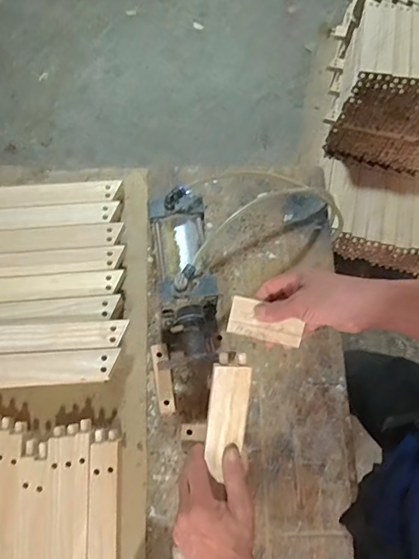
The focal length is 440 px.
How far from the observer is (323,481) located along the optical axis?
0.674 m

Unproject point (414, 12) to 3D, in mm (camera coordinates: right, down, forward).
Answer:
(564, -738, 1286)

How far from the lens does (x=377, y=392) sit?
796 mm

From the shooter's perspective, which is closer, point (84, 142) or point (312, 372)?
point (312, 372)

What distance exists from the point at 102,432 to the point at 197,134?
1301mm

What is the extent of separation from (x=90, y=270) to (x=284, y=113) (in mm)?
1324

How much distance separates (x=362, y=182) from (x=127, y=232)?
0.898m

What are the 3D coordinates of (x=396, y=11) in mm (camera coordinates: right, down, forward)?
(515, -739, 1283)

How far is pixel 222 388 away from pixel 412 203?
1131mm

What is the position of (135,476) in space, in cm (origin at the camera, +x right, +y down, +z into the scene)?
(-11.3, 29.8, 65.3)

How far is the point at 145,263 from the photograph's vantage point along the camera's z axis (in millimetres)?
790

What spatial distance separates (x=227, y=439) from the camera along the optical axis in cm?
50.9

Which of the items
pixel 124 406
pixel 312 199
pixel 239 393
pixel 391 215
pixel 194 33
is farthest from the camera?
pixel 194 33

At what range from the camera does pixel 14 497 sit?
0.600 metres

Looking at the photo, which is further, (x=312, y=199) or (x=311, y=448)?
(x=312, y=199)

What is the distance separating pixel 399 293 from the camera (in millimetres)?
448

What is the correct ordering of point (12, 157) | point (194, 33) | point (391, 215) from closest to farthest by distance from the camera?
point (391, 215) < point (12, 157) < point (194, 33)

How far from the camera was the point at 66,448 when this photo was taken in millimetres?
628

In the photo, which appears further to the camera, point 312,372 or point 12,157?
point 12,157

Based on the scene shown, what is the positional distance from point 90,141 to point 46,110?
0.824 feet

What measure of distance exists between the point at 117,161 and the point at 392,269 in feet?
3.402

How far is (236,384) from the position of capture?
0.506 m

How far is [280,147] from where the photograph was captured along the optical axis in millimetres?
1770
